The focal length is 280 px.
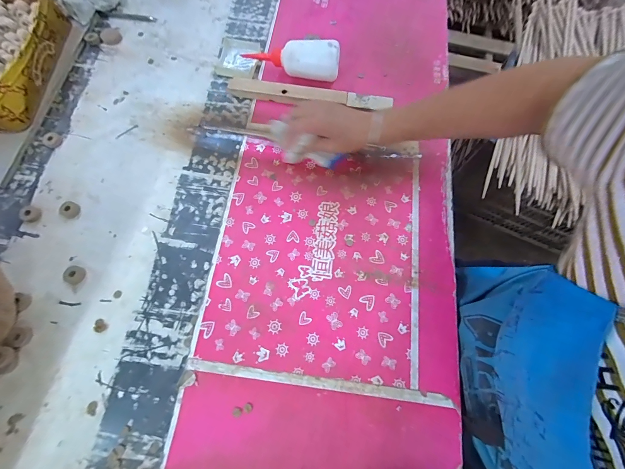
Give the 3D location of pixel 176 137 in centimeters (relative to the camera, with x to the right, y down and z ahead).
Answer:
(-23.4, -16.7, 48.3)

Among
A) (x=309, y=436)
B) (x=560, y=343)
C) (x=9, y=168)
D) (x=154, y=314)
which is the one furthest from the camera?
(x=9, y=168)

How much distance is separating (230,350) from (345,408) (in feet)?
0.549

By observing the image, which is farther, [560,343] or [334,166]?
[334,166]

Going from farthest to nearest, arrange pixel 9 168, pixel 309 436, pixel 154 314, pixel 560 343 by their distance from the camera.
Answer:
1. pixel 9 168
2. pixel 154 314
3. pixel 309 436
4. pixel 560 343

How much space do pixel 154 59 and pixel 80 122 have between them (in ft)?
0.583

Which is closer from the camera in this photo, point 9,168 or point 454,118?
point 454,118

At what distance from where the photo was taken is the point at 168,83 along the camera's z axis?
52.3 cm

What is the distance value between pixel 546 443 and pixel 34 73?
2.644 ft

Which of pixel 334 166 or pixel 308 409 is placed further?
pixel 334 166

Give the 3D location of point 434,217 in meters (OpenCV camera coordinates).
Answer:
(0.193, -0.027, 0.443)

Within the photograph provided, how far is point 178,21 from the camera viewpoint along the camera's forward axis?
1.861 feet

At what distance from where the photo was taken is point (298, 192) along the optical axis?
0.456 metres

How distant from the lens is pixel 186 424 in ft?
1.126

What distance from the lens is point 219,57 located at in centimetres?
54.1

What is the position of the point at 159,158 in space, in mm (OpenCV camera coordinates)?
(-256, -128, 470)

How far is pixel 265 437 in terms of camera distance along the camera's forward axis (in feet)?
1.125

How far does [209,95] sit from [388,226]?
0.399 metres

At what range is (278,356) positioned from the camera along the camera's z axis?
375mm

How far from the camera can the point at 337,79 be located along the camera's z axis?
20.39 inches

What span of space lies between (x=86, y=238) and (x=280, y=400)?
1.212 feet

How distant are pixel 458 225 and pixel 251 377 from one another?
3.397 feet

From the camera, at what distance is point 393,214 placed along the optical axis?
0.444 m
